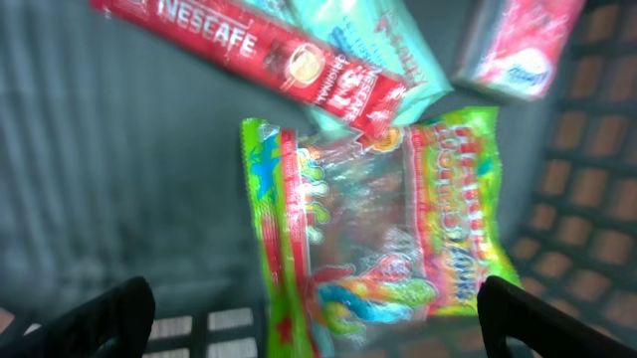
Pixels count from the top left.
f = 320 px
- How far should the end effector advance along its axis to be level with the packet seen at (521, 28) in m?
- 0.134 m
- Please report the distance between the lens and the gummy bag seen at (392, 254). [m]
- 0.182 m
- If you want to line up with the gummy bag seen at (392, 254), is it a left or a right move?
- right
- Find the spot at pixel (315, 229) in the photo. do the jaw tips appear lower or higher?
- lower
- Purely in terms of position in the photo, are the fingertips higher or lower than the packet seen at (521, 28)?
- lower
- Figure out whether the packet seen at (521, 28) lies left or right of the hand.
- right
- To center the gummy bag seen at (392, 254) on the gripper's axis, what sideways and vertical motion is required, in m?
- 0.042 m right, then 0.046 m down
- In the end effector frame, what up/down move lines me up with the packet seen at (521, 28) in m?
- 0.069 m up
